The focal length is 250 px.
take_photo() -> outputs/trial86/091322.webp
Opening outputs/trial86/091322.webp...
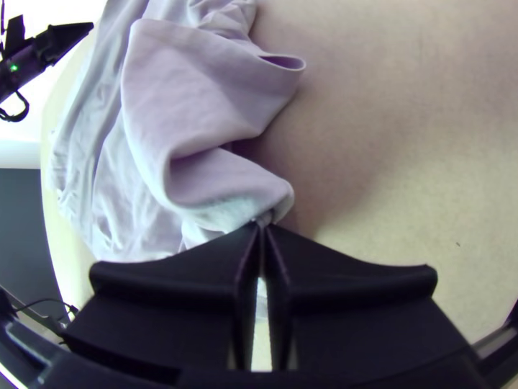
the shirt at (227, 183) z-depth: 5 inches.
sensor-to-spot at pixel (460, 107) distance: 4 inches.
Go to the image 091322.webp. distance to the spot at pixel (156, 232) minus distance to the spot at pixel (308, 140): 2 inches.
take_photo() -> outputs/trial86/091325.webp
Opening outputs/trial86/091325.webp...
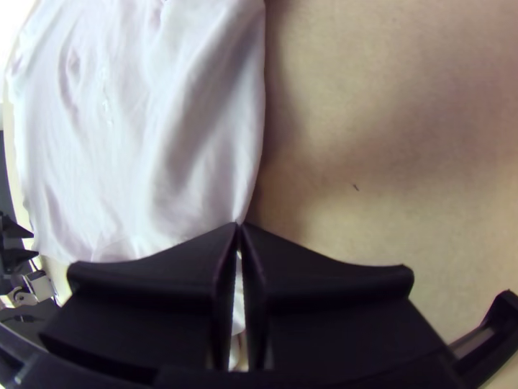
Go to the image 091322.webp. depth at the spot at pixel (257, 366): 7 inches.
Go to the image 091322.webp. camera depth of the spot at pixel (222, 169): 5 inches.
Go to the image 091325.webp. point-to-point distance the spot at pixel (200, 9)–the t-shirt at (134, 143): 4 inches.
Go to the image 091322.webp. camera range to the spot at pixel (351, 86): 5 inches.
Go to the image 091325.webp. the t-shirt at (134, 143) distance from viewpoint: 6 inches.
